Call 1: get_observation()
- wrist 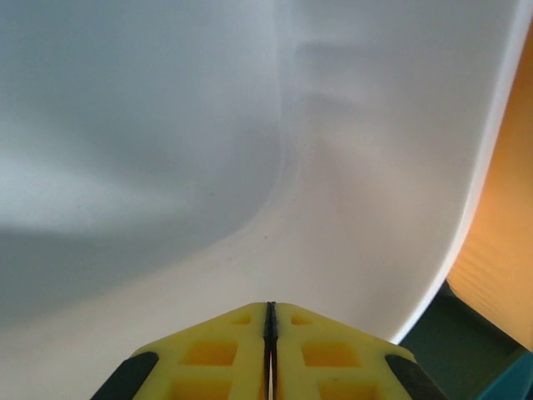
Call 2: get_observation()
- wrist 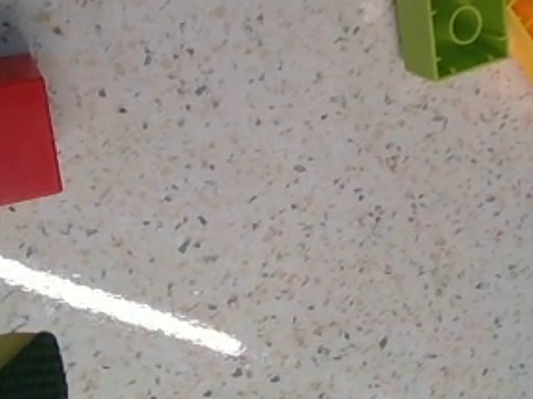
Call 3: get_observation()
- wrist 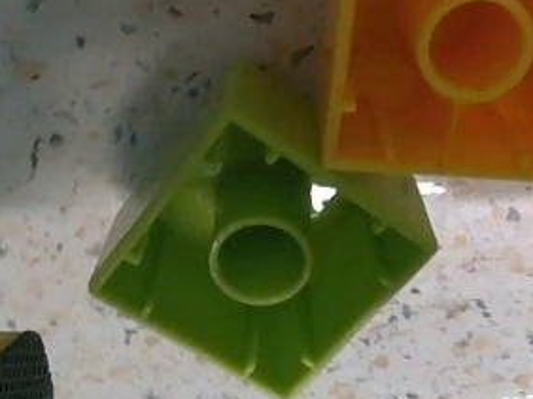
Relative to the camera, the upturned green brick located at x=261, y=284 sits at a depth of 0.097 metres.
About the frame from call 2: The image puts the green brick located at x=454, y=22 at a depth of 0.248 metres.
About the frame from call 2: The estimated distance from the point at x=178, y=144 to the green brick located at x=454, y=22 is 0.104 metres.
